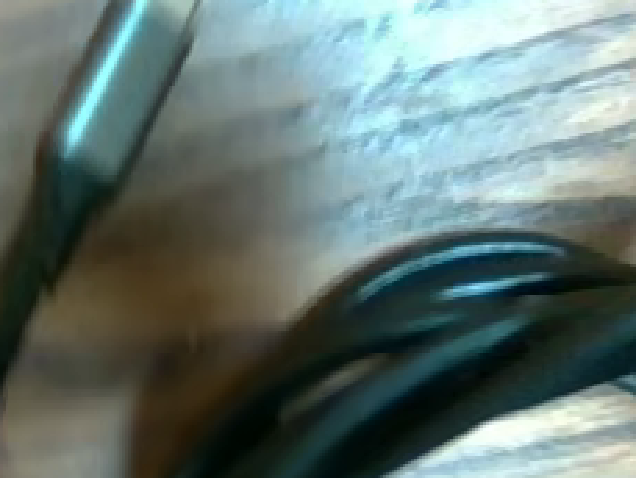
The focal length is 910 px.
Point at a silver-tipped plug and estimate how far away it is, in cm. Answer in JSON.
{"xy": [137, 54], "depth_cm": 11.3}
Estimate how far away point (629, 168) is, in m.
0.121
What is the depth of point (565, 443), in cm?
12.8
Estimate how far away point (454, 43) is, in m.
0.116
